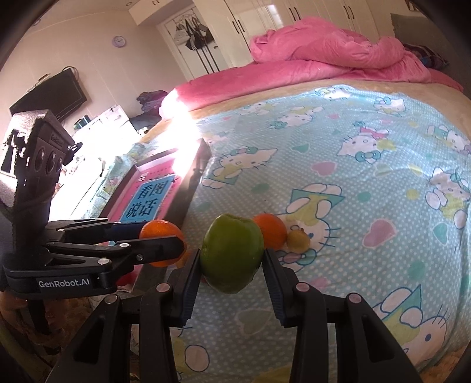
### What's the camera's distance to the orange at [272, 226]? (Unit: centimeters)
16.1

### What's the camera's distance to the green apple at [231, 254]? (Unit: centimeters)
9.7

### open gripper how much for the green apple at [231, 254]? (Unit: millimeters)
38

